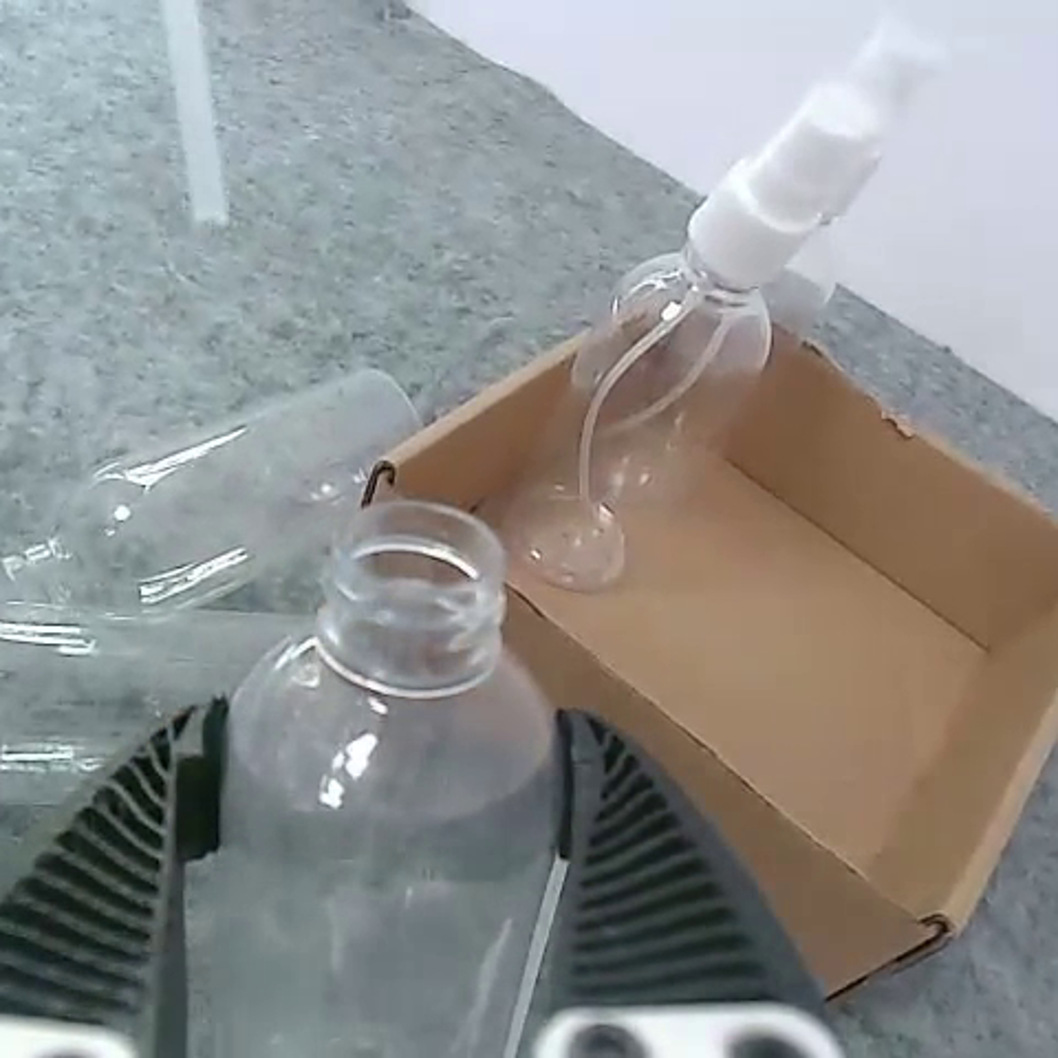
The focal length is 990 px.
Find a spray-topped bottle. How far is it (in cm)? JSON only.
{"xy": [664, 373], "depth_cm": 24.3}
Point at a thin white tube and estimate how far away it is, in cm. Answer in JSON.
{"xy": [199, 82], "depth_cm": 43.9}
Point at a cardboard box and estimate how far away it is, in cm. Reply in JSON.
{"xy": [845, 640], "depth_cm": 31.0}
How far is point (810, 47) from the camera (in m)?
0.424
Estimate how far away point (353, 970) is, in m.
0.113
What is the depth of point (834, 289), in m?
0.459
